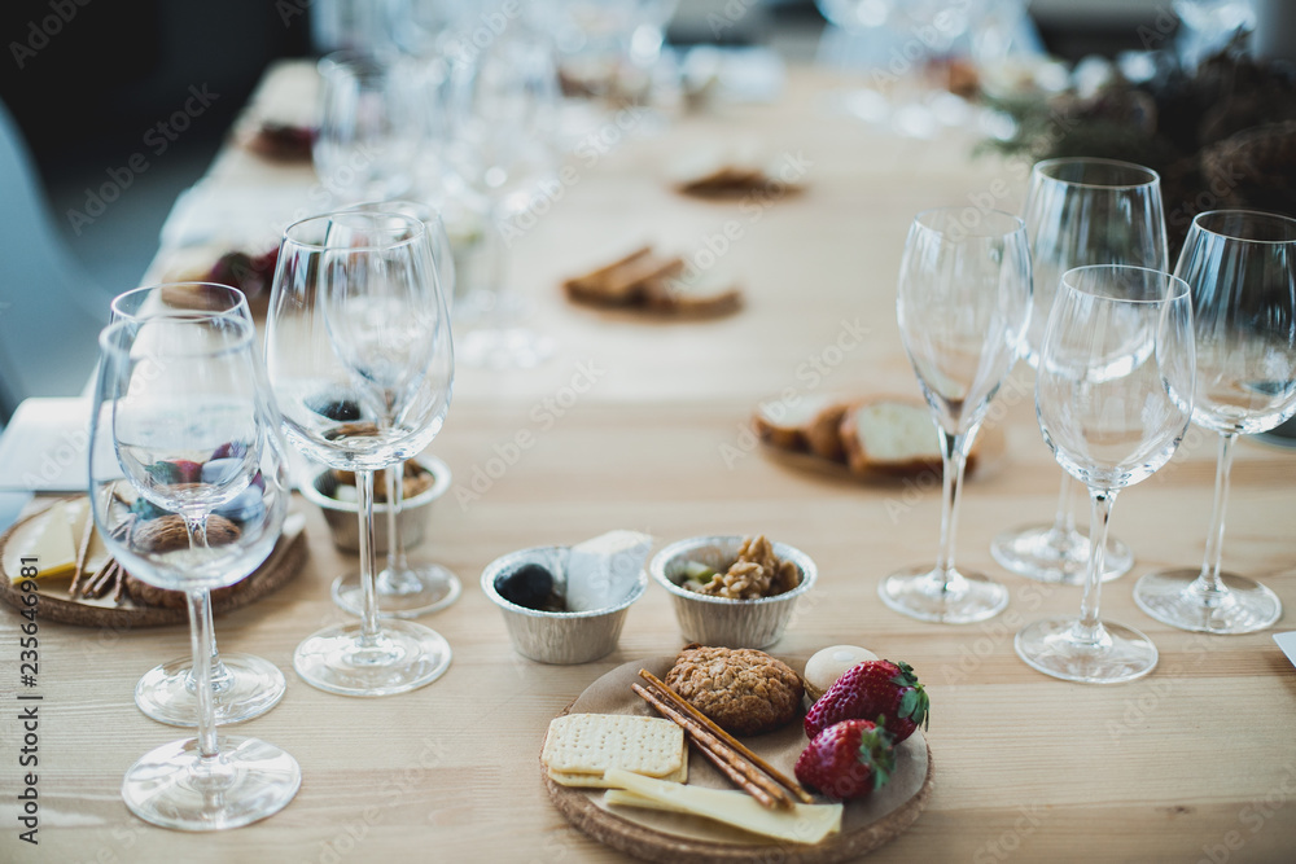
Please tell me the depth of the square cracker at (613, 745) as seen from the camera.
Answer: Roughly 79.8 cm
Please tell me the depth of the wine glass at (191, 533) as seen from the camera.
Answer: Roughly 76.3 cm
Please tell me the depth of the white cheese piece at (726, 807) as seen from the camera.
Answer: Roughly 76.7 cm
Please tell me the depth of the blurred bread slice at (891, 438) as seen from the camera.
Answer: Roughly 109.8 cm
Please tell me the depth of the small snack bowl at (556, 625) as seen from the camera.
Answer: Roughly 87.5 cm
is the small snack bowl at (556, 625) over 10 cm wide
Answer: No
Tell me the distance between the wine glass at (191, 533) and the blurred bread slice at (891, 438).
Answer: Roughly 46.0 cm
